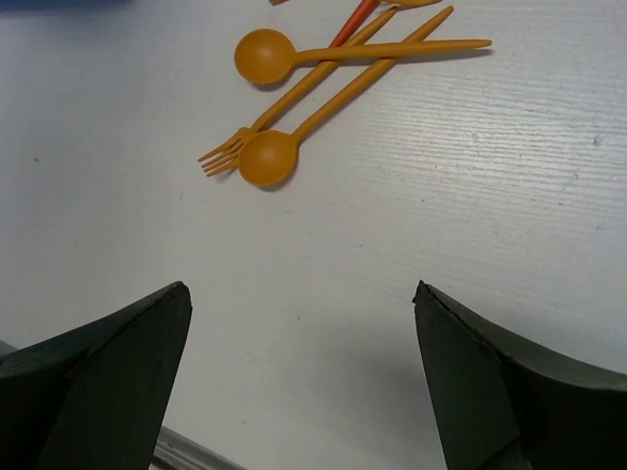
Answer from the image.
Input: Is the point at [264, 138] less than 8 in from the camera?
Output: Nope.
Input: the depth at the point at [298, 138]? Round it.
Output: 30 cm.
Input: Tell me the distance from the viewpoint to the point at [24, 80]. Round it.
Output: 45 cm.
